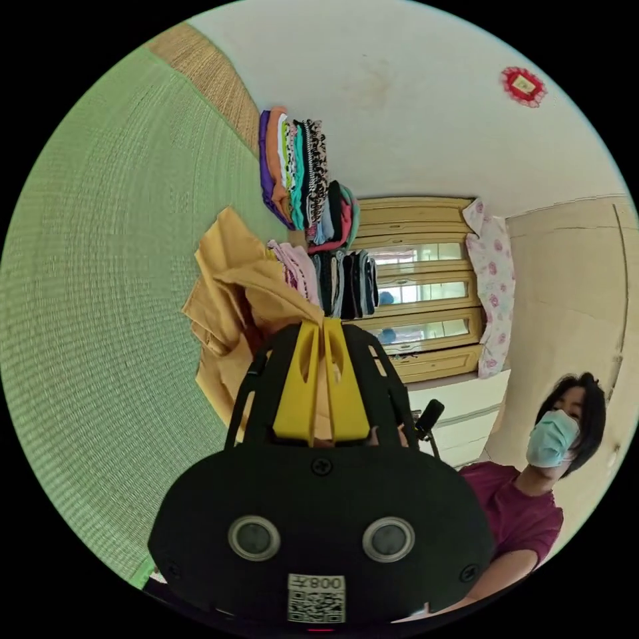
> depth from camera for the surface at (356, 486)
Roughly 1.6in.
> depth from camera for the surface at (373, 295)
Roughly 52.2in.
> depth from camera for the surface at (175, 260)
Roughly 9.2in.
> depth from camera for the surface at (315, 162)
Roughly 21.7in.
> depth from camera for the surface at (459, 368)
Roughly 72.4in.
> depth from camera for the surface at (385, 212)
Roughly 62.8in.
